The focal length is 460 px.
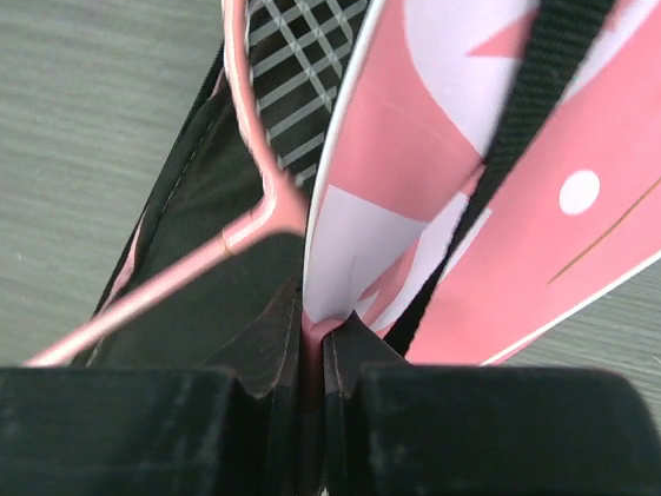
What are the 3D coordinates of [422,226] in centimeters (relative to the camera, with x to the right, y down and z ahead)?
(2.5, -0.6, 12.7)

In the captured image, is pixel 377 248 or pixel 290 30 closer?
pixel 377 248

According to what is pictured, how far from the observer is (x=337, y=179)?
0.343ft

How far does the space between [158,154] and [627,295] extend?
0.245 m

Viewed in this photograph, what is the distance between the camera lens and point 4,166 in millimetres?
248

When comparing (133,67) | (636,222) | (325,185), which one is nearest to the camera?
(325,185)

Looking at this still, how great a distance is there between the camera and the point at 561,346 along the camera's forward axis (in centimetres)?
23.5

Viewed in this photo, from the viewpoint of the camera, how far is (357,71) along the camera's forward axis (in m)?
0.103

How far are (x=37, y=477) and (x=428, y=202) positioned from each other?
0.355 feet

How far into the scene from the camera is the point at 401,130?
112 millimetres

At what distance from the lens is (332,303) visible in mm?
110

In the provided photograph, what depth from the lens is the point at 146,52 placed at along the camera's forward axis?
22.5 cm

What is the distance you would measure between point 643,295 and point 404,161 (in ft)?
0.584

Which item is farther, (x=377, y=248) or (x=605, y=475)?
(x=377, y=248)

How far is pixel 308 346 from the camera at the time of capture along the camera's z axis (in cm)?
10.0

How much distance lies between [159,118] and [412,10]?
6.59 inches

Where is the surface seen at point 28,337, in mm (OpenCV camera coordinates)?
(-180, 54, 271)

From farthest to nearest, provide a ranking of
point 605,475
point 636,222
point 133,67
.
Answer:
point 133,67
point 636,222
point 605,475

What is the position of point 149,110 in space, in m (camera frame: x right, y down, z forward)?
(-0.093, -0.071, 0.232)

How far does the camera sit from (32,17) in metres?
0.228

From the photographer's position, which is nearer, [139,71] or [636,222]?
[636,222]

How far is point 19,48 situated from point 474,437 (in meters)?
0.289
